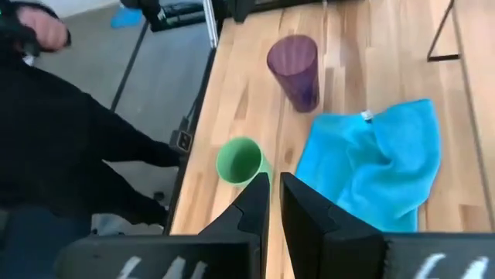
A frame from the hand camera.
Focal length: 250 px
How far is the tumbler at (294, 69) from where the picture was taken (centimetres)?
44.0 centimetres, roughly.

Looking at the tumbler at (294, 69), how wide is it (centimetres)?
It measures about 7.8 centimetres.

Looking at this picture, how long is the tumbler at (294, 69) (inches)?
Somewhere around 5.7 inches.

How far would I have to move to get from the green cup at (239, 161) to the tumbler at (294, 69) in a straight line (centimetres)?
Looks like 20.2 centimetres.

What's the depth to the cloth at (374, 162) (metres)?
It's roughly 0.455 metres from the lens.

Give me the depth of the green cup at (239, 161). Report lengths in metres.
It's 0.497 metres away.

